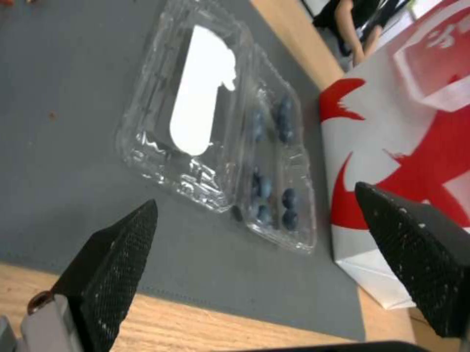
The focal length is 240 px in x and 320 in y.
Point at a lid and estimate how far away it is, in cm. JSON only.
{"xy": [196, 107], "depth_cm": 21.1}
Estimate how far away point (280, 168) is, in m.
0.317
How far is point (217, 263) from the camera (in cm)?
20.7
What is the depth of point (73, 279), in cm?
7.2
